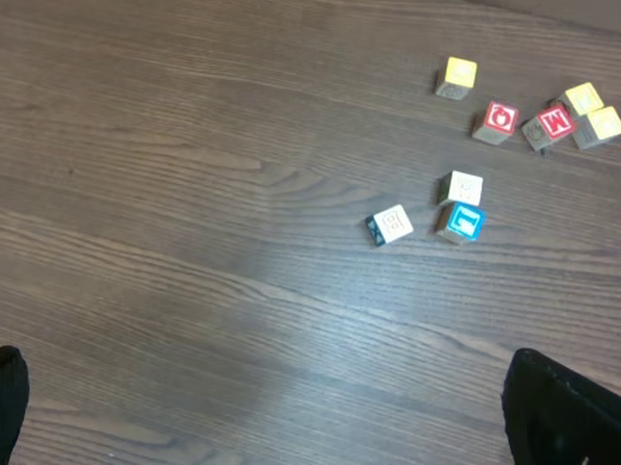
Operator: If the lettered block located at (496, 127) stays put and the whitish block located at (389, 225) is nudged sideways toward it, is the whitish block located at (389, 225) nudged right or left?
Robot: right
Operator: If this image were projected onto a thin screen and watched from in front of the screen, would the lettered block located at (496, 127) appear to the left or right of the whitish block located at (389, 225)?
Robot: right
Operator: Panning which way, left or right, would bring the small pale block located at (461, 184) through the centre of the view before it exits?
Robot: right
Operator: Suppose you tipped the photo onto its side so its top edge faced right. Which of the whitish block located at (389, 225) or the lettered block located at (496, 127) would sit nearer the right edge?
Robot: the lettered block
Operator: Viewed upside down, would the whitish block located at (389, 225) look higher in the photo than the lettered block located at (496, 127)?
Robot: yes
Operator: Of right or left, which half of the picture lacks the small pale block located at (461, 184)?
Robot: left
